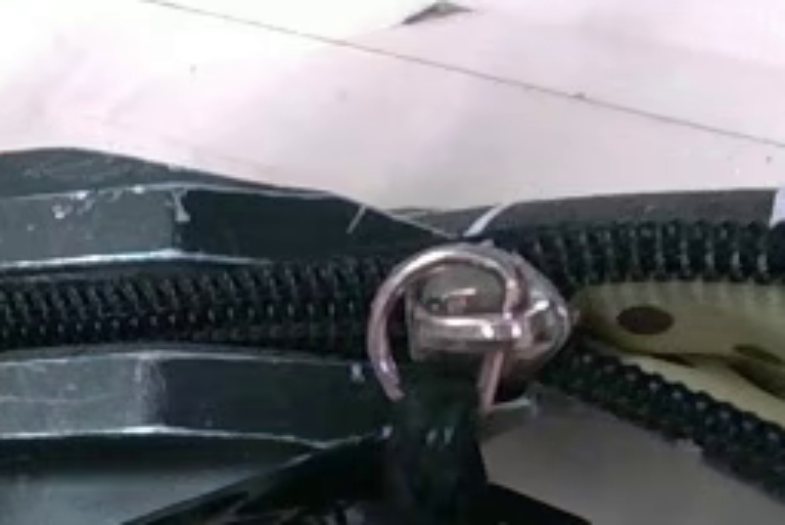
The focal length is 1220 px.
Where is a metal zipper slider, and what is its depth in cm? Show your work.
Location: (486, 302)
Opposite edges: (368, 316), (569, 336)
Size in pixels = sqrt((569 - 368)^2 + (336 - 316)^2) = 202 px
True size: about 1.4 cm
Distance from the camera = focal length * true size / size in pixels = 1220 * 1.4 / 202 = 8.5 cm
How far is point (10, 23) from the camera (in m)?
0.29
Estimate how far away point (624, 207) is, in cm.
9.4
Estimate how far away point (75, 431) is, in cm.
9.1
